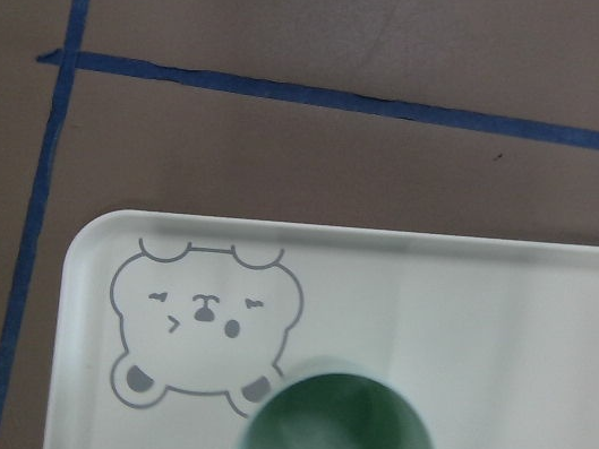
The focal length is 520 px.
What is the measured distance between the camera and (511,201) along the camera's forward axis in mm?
281

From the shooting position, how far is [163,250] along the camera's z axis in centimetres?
27.9

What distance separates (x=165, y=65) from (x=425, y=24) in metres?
0.144

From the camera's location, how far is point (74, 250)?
0.270 metres

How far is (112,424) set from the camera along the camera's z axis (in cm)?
27.4

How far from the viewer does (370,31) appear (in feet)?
0.940

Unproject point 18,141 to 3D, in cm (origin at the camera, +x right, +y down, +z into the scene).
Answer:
(-15.4, -4.5, 28.5)

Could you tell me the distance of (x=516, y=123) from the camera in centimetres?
28.3

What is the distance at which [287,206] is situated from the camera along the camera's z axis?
0.924 ft

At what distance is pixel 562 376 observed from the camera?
275 mm

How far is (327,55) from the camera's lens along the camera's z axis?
11.26 inches

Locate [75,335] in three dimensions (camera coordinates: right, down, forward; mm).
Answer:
(-118, 58, 274)

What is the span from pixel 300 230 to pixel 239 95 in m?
0.081

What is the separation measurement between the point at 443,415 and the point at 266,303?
109mm

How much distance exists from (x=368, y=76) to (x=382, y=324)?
13.4 cm

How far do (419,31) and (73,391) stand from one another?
26.8 centimetres

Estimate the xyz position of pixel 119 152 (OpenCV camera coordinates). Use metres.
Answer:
(-0.098, -0.040, 0.284)

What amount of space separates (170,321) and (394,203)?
135 mm
